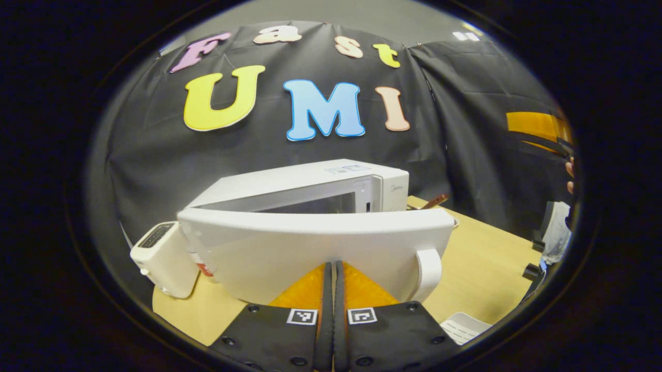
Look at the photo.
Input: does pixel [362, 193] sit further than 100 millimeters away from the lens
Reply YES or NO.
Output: YES
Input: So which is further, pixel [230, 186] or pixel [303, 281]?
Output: pixel [230, 186]
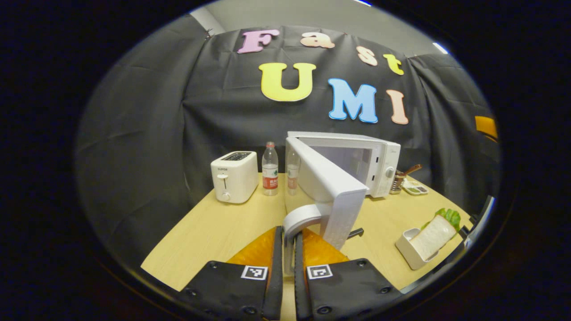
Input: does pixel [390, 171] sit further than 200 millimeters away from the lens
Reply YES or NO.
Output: YES
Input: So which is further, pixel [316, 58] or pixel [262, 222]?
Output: pixel [316, 58]
